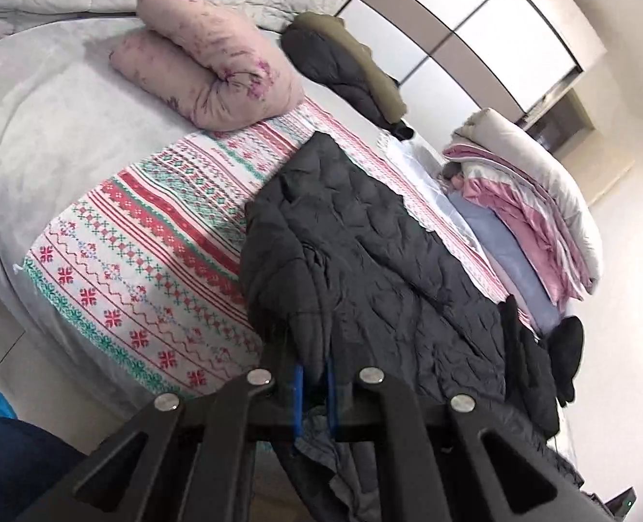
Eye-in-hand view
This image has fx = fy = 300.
What's the camera depth reading for the point at <363, 184> in cm?
Approx. 46.4 cm
Does the point at <282, 366> or the point at <365, 58> sit farther from the camera?
The point at <365, 58>
Tell me the distance from the viewpoint to the point at <370, 16>. [cm]
Approx. 166.4 cm
